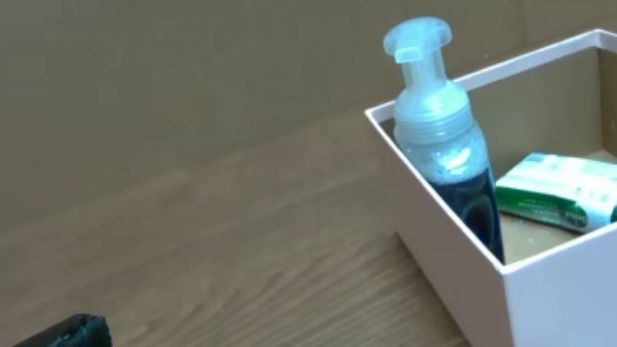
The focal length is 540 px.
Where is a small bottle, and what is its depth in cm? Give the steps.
Pixel: (438, 135)
Opposite edges: (406, 156), (482, 132)
Size in pixels = √((482 − 406)² + (156 − 132)²) = 80 px
Actual size ≈ 4.3 cm
Distance = focal length × actual size ÷ size in pixels = 540 × 4.3 ÷ 80 = 29.0 cm
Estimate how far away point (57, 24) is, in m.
0.513
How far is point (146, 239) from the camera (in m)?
0.491
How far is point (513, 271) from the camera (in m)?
0.199
